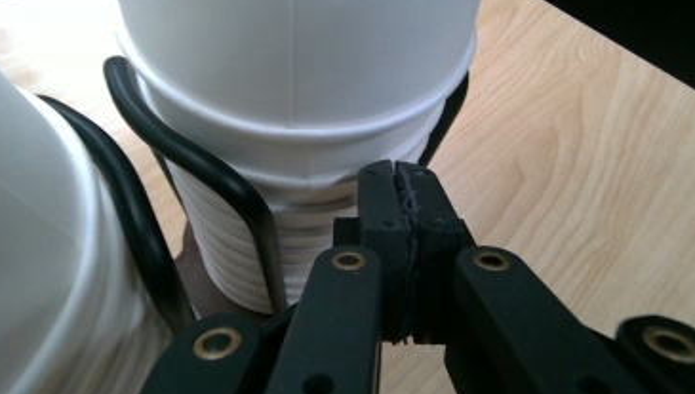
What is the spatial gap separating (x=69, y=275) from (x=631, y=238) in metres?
0.294

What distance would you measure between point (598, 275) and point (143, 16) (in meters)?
0.259

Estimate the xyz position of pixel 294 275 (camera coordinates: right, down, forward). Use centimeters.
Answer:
(-2.0, 3.0, 15.8)

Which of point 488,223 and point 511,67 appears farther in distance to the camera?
point 511,67

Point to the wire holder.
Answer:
[187, 166]

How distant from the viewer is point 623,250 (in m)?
0.252

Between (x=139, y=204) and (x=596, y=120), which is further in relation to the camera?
(x=596, y=120)

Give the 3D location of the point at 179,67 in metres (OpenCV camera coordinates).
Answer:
(-0.035, -0.027, 0.085)

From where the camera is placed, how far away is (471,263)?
0.241 feet

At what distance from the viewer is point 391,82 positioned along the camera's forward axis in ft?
0.291

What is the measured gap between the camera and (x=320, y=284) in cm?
6.8

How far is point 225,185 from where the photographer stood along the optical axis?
0.096 m

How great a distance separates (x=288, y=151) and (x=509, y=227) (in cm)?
19.3

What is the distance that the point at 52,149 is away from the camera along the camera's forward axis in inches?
2.69

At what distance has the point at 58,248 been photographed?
6.4cm

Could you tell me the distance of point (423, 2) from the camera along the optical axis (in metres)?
0.077

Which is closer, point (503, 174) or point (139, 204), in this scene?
point (139, 204)

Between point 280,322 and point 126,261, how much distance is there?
0.037 metres
